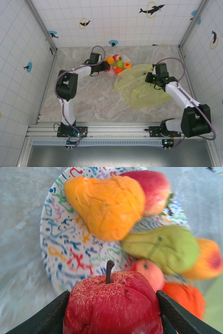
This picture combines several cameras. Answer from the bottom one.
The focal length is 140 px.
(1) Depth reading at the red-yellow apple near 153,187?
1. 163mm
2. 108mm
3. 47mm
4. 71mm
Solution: 1
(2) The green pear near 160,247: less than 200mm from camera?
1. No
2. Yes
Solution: 2
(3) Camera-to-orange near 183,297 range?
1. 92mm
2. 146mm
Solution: 2
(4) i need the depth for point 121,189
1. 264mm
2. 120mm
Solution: 2
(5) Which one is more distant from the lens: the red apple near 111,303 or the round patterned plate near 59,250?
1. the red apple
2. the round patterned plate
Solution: 2
